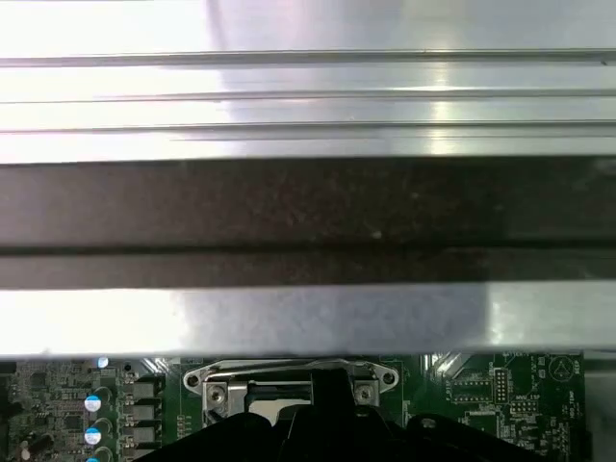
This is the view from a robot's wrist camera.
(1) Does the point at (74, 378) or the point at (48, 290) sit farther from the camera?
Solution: The point at (74, 378) is further away.
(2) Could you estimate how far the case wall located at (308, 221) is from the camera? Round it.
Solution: Estimated at 0.03m.
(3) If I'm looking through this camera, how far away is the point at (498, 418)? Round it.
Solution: Somewhere near 0.18m.
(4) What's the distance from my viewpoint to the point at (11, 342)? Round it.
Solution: That's 0.04m.
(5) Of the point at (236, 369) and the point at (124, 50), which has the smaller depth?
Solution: The point at (236, 369) is closer to the camera.
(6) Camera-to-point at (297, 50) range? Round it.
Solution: The point at (297, 50) sits about 0.21m away.
